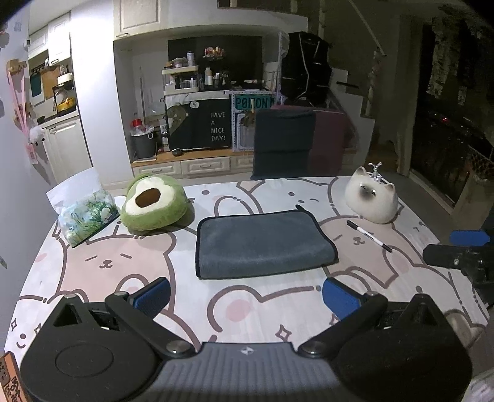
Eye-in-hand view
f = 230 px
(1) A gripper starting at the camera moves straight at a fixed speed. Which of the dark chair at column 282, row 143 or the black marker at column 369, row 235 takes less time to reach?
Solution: the black marker
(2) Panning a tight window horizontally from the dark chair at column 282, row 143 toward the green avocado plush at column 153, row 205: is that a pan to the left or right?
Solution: left
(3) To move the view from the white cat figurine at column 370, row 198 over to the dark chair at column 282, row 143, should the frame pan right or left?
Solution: left
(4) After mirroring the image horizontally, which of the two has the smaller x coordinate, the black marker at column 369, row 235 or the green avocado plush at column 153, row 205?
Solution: the black marker
